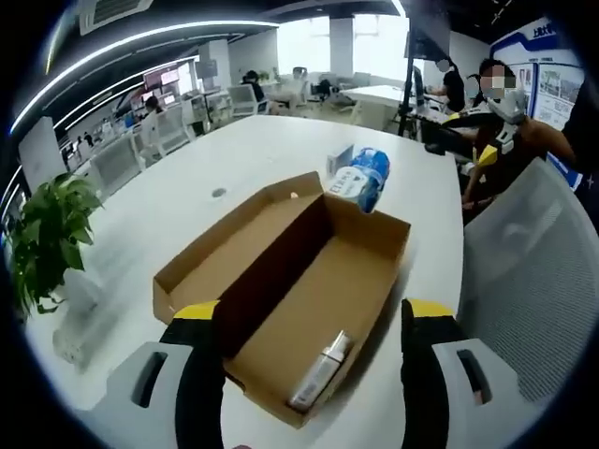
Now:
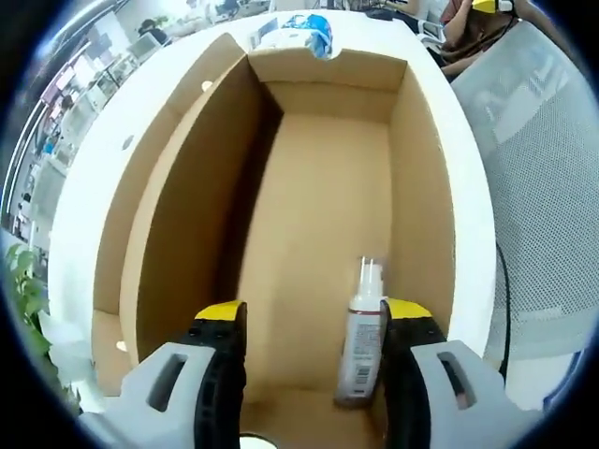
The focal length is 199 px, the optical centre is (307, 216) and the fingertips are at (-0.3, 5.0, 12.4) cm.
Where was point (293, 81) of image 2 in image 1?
[345, 217]
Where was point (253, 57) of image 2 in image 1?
[326, 196]
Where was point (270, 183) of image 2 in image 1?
[308, 277]
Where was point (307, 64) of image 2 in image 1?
[354, 212]
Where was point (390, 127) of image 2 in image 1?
[392, 264]
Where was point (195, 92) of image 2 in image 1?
[285, 193]
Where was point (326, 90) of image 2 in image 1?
[362, 228]
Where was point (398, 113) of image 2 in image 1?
[397, 257]
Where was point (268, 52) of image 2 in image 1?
[335, 197]
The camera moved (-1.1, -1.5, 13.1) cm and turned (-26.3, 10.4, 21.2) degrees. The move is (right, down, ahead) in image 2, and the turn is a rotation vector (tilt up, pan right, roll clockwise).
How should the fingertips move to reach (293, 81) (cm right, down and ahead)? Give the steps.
Same point in image 1: (345, 217)
Lens distortion: too large to triangulate
Depth by eye ≈ 16.6 cm
Right of the camera ≈ -1.5 cm
Down from the camera ≈ -13.6 cm
Offset = (right, down, depth) - fingertips = (-1.5, -13.6, 16.6) - (-0.3, 5.0, 12.4) = (-1.2, -18.6, 4.2) cm
Between the fingers? no
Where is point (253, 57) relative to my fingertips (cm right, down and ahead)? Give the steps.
Same point in image 1: (326, 196)
Lens distortion: too large to triangulate
Depth by eye ≈ 13.7 cm
Right of the camera ≈ -5.2 cm
Down from the camera ≈ -15.0 cm
Offset = (right, down, depth) - fingertips = (-5.2, -15.0, 13.7) - (-0.3, 5.0, 12.4) = (-4.9, -20.0, 1.3) cm
Between the fingers? no
